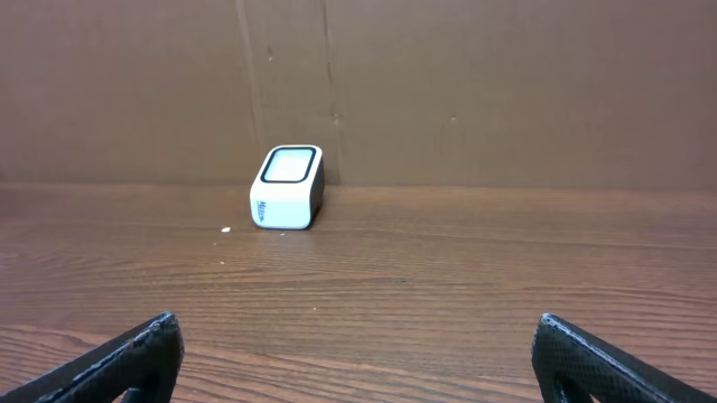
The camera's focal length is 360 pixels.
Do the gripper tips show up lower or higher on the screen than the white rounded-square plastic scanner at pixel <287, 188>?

Lower

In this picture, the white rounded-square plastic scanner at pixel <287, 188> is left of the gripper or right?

Left

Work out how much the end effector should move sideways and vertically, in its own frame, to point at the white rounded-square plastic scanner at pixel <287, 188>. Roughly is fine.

Left by 10 cm, then down by 13 cm

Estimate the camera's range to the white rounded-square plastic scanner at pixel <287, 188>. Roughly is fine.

Roughly 51 cm

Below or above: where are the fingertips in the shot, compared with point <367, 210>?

Below

